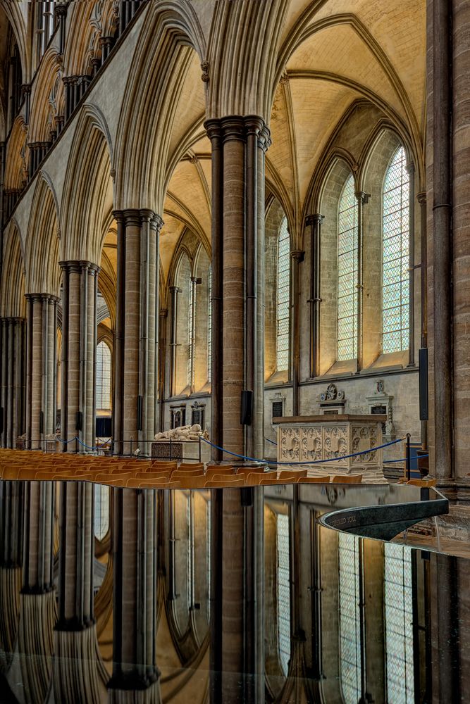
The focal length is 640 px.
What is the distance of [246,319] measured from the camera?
464 inches

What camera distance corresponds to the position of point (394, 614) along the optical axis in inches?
92.4

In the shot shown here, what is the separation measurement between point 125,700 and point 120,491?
539 centimetres

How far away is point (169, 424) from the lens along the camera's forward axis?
3066cm

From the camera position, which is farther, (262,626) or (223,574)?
(223,574)

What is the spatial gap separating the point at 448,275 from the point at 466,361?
2.63 feet

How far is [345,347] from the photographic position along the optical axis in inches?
799

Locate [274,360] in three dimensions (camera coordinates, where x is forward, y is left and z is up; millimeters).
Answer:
(23453, -1439, -296)

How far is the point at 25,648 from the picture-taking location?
6.38 feet

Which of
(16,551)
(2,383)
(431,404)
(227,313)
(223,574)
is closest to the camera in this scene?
(223,574)

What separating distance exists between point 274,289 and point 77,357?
7502mm

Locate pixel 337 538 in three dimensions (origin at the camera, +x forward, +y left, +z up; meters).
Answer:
(3.93, -0.63, -1.14)

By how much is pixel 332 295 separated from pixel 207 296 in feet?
32.3

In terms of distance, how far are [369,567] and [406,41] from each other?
50.6 feet

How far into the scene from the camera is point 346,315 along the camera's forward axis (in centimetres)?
2031

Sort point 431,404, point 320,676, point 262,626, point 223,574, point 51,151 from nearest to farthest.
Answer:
point 320,676 < point 262,626 < point 223,574 < point 431,404 < point 51,151

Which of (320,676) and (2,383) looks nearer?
(320,676)

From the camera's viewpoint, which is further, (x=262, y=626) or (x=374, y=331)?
(x=374, y=331)

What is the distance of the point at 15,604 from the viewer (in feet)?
8.24

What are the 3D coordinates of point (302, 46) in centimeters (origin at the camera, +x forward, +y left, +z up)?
(1636, -172, 777)

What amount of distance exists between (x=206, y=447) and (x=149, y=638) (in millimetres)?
15915

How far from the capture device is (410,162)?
16.9 meters

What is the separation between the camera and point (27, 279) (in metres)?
27.7
